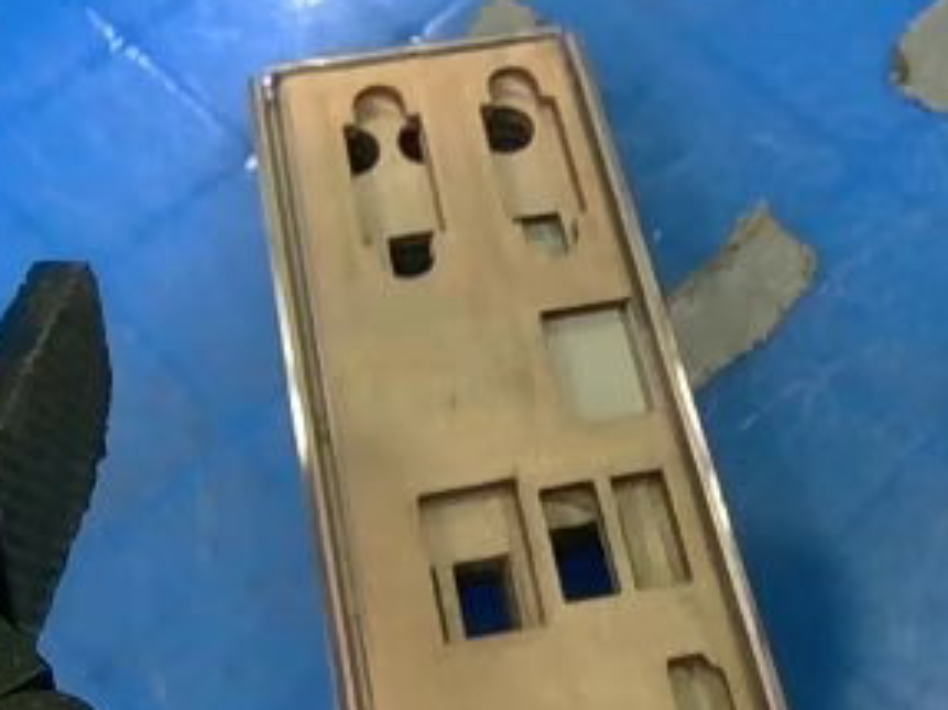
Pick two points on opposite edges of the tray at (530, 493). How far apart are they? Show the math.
Physical span ≈ 4.7 cm
Edges: (313, 519), (708, 457)
Span in pixels = sqrt((708 - 313)^2 + (519 - 457)^2) = 400 px
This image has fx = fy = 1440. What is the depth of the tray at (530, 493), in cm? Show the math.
Distance from the camera = focal length * physical span / span in pixels = 1440 * 4.7 / 400 = 16.9 cm
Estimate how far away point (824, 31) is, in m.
0.234
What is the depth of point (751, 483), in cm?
18.9
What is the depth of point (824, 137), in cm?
22.2
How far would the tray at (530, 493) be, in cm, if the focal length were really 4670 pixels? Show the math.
Distance from the camera = focal length * physical span / span in pixels = 4670 * 4.7 / 400 = 54.9 cm
